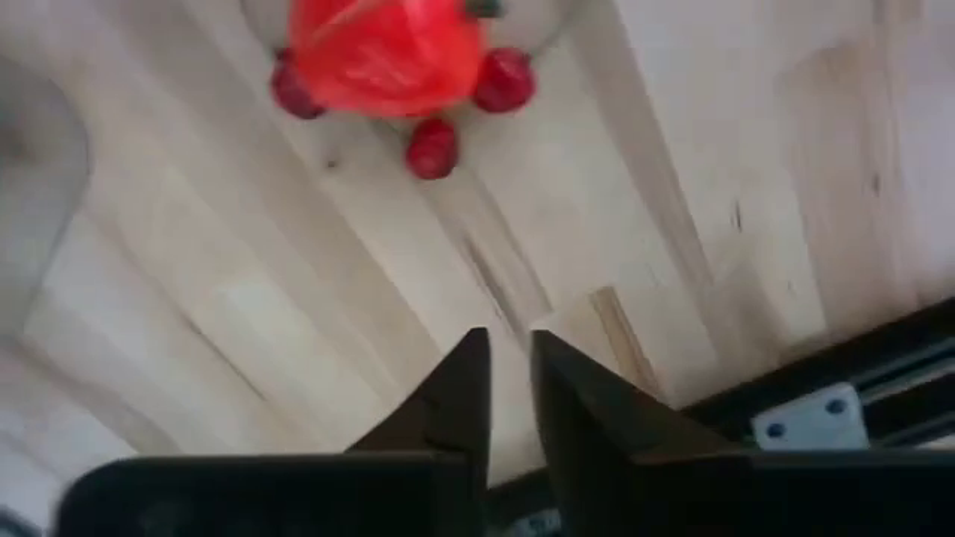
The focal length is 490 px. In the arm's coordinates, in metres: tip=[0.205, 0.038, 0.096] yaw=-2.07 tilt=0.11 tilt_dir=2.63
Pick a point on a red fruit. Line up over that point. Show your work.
Red fruit: pixel (505, 87)
Spot straight below the gripper: (501, 193)
Offset right in the image ≈ 0.000 m
Offset up in the image ≈ 0.044 m
Image right, in the arm's axes = (cos(yaw), sin(yaw)) = (cos(-2.07), sin(-2.07)) = (-0.479, -0.878)
Image up, in the arm's axes = (-sin(yaw), cos(yaw)) = (0.878, -0.479)
Move = offset right * image right + offset up * image up = 0.000 * (-0.479, -0.878) + 0.044 * (0.878, -0.479) = (0.039, -0.021) m
New position = tip + move = (0.205, 0.038) + (0.039, -0.021) = (0.244, 0.017) m
Distance to move = sqrt(0.039^2 + (-0.021)^2) = 0.044 m
Lined up before moving (within 0.02 m)? 0.044 >= 0.02, so no
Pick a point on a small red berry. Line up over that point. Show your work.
Small red berry: pixel (290, 94)
Spot straight below the gripper: (501, 193)
Offset right in the image ≈ -0.075 m
Offset up in the image ≈ 0.042 m
Image right, in the arm's axes = (cos(yaw), sin(yaw)) = (cos(-2.07), sin(-2.07)) = (-0.479, -0.878)
Image up, in the arm's axes = (-sin(yaw), cos(yaw)) = (0.878, -0.479)
Move = offset right * image right + offset up * image up = -0.075 * (-0.479, -0.878) + 0.042 * (0.878, -0.479) = (0.073, 0.046) m
New position = tip + move = (0.205, 0.038) + (0.073, 0.046) = (0.278, 0.084) m
Distance to move = sqrt(0.073^2 + 0.046^2) = 0.086 m
Lined up before moving (within 0.02 m)? 0.086 >= 0.02, so no
